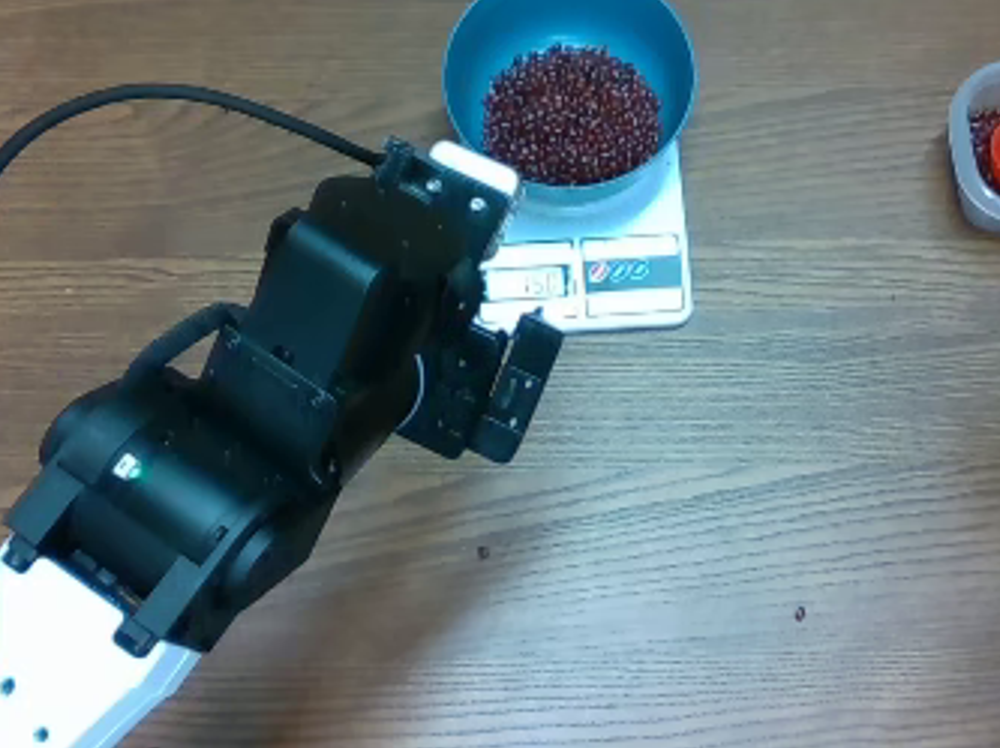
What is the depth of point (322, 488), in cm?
47.2
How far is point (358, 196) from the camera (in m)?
0.490
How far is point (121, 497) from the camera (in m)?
0.434
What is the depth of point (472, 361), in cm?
59.0
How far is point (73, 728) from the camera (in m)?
0.415
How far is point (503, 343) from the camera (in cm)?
58.8
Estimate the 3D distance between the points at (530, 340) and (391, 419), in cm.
8.7
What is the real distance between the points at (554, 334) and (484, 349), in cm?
3.6
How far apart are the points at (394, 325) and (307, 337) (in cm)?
3.3
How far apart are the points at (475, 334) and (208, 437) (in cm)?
16.2
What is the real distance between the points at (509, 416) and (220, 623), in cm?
18.8
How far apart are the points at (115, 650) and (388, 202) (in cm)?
17.8
